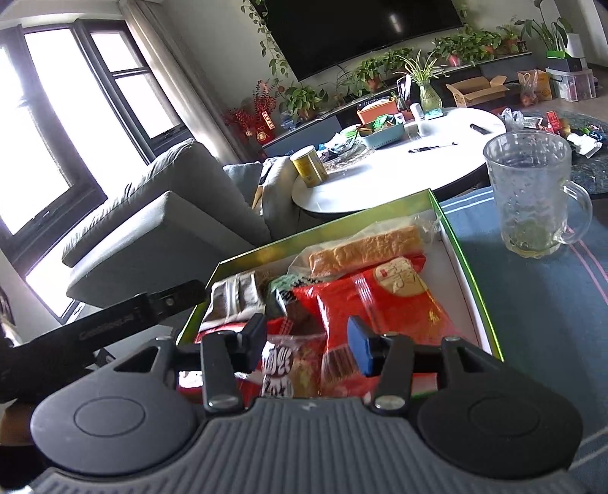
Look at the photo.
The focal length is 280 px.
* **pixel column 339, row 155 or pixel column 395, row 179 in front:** pixel column 395, row 179
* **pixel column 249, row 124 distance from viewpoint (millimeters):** 2155
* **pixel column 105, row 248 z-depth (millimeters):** 507
